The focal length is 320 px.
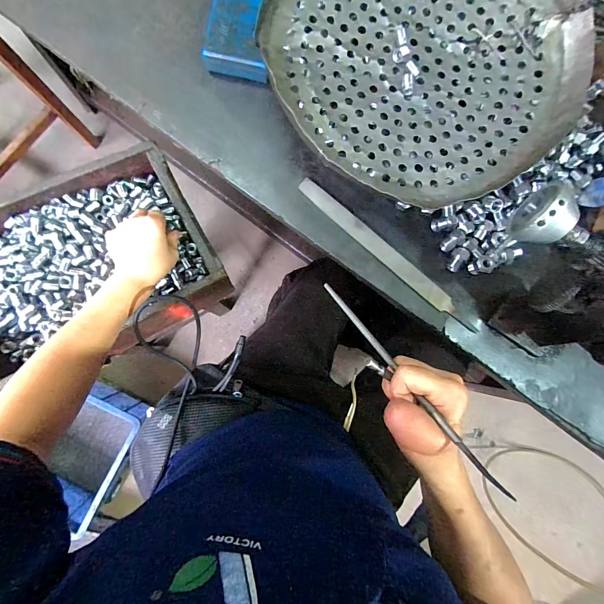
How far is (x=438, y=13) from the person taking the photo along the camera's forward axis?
419 mm

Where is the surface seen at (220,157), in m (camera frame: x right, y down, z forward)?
(-0.109, -0.195, 0.431)

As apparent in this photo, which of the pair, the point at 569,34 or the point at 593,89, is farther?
the point at 593,89

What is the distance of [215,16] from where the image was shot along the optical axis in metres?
0.42

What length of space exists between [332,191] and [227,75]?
210 mm

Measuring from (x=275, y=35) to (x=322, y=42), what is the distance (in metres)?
0.06

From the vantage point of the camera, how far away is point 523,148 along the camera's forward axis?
395mm

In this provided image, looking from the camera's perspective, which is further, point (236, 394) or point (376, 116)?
point (236, 394)

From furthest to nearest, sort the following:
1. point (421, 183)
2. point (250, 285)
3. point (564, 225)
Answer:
1. point (250, 285)
2. point (421, 183)
3. point (564, 225)

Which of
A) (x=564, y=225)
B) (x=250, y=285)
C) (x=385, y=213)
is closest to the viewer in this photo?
(x=564, y=225)

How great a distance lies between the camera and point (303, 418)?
468 millimetres

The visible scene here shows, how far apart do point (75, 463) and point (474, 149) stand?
1.15 metres

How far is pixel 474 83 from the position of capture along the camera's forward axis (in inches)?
16.39

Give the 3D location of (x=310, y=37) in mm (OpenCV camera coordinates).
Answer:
(11, -329, 400)

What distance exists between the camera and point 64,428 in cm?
32.5

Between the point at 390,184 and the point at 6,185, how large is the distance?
1.02 meters

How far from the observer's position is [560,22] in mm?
394

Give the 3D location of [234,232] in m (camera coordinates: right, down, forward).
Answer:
(-0.221, -0.227, 1.041)

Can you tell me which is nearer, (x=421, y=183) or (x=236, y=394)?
(x=421, y=183)

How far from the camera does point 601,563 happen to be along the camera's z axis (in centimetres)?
100.9

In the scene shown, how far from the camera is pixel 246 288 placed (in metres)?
1.01

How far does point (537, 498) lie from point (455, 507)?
1.03 metres

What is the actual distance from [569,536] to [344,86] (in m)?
1.41
